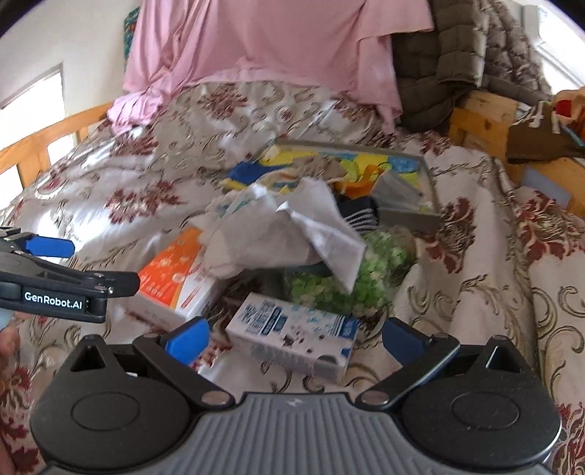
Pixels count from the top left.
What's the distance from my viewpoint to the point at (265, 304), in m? It's about 0.260 m away.
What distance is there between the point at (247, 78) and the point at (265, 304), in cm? About 76.1 cm apart.
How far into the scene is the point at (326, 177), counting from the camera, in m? The camera is 0.402 m from the point at (326, 177).
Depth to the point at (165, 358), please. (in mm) Approximately 72 mm.
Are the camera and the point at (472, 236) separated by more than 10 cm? yes
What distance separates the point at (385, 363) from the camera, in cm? It's about 22.3 cm away.
